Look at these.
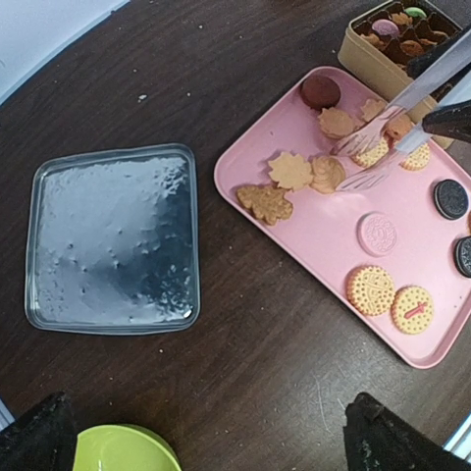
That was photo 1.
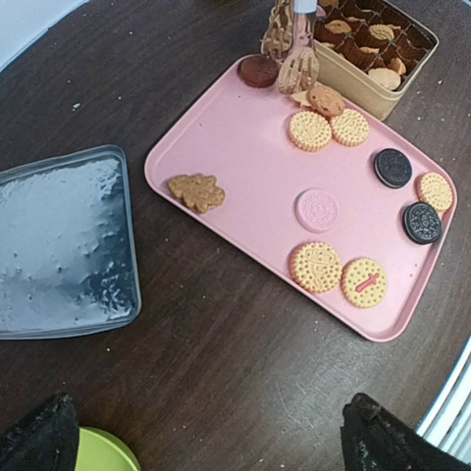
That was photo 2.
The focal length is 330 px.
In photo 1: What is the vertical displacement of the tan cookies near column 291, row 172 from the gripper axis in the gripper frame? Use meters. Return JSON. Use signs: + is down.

{"down_m": -0.024}

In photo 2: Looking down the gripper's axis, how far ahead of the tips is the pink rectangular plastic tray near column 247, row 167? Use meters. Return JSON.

{"estimate_m": 0.266}

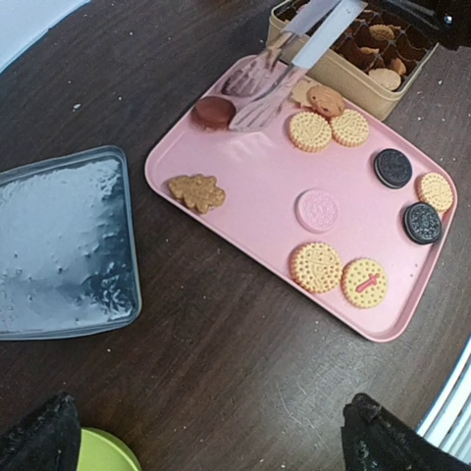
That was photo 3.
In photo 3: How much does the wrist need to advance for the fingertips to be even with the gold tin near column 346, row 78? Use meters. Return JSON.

{"estimate_m": 0.302}

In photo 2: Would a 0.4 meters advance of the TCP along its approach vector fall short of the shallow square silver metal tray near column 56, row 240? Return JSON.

{"estimate": false}

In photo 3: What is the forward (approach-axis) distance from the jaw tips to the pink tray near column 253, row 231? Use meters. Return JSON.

{"estimate_m": 0.225}

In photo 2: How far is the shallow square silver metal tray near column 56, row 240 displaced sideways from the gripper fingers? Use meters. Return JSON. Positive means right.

{"right_m": -0.156}

